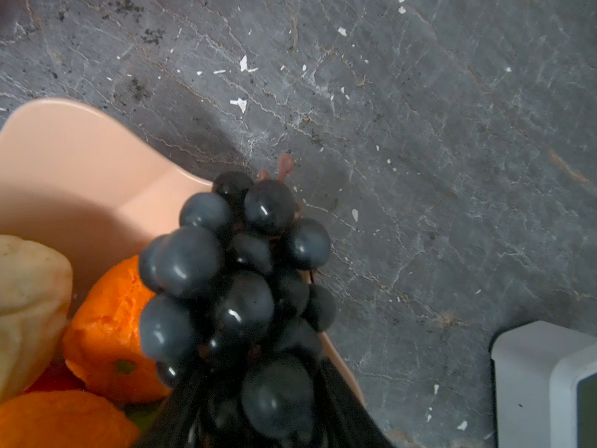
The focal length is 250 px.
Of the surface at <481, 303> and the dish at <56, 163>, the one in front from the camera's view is the dish at <56, 163>.
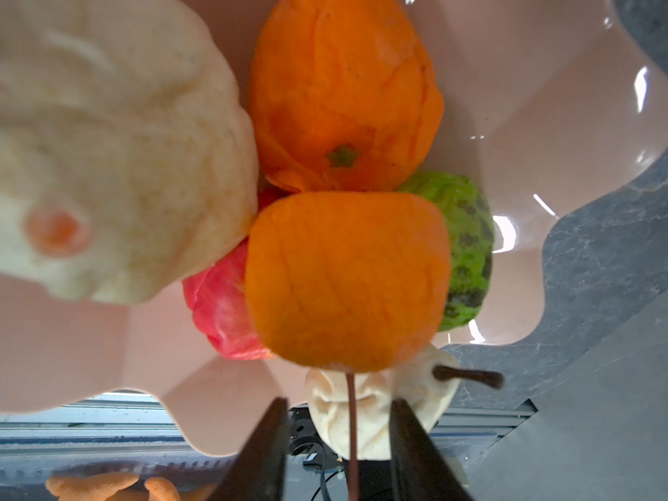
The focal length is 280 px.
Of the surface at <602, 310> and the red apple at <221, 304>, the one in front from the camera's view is the red apple at <221, 304>.
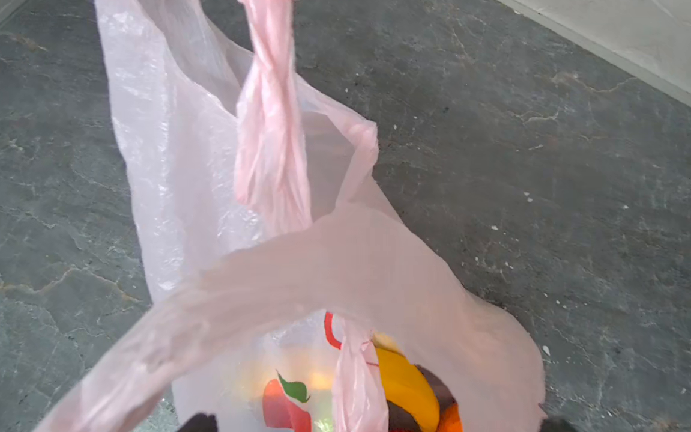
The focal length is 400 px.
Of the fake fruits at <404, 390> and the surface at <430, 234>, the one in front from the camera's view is the fake fruits at <404, 390>.
